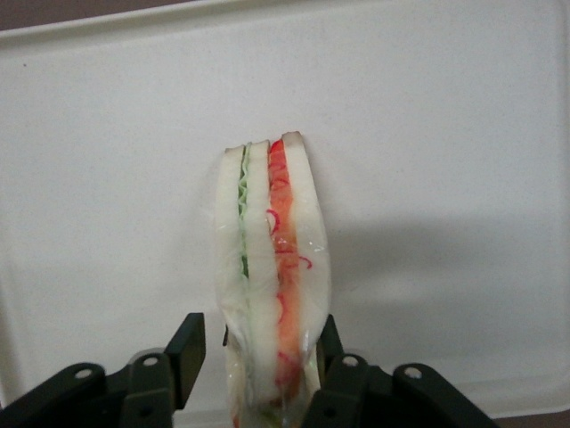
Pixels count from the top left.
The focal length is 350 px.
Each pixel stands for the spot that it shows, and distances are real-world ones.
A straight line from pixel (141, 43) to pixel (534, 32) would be 0.23 metres long.
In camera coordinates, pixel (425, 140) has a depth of 0.20 metres.
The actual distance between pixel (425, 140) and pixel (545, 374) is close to 0.17 metres.
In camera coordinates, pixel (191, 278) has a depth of 0.22 metres.
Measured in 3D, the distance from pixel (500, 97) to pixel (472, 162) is 0.04 metres.
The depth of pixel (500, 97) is 0.20 metres.
